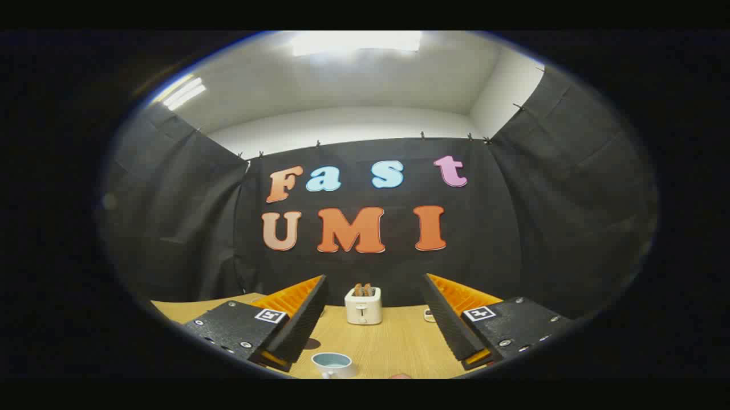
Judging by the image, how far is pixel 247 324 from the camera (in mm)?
54

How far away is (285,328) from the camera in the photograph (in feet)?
0.209

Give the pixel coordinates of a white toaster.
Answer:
[363, 304]

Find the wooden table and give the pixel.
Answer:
(399, 341)

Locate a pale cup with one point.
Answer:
(334,365)
